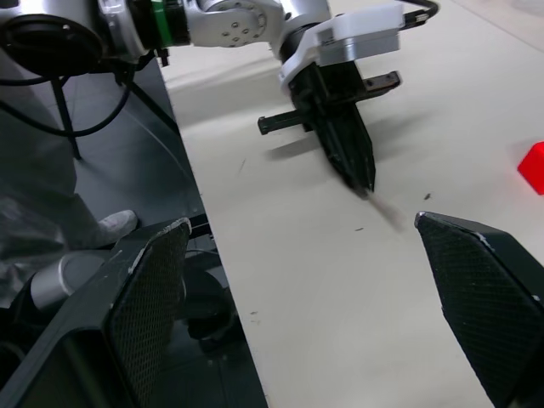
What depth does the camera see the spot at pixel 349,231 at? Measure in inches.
9.7 inches
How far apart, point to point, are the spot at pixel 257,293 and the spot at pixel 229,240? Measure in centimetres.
4.8 centimetres
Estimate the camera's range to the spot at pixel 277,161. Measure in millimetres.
298 millimetres
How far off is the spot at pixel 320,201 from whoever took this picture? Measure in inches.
10.4 inches
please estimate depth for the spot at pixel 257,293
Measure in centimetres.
22.4 centimetres
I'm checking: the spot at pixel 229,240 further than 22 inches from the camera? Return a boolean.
false
